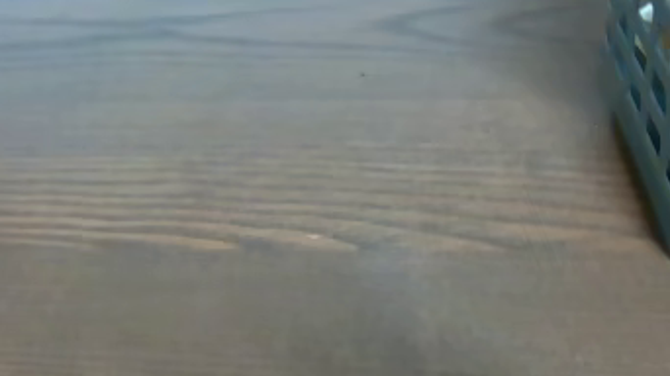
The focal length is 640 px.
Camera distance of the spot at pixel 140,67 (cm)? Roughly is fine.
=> Roughly 50 centimeters from the viewpoint.
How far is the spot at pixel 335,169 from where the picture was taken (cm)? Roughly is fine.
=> Estimated at 38 centimeters.
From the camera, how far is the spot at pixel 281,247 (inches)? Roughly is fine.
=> 13 inches from the camera.
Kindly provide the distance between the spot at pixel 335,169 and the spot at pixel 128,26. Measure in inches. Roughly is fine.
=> Close to 11 inches.
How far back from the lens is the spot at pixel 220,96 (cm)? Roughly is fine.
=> It's about 45 centimeters away.
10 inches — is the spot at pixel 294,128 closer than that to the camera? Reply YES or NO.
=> NO
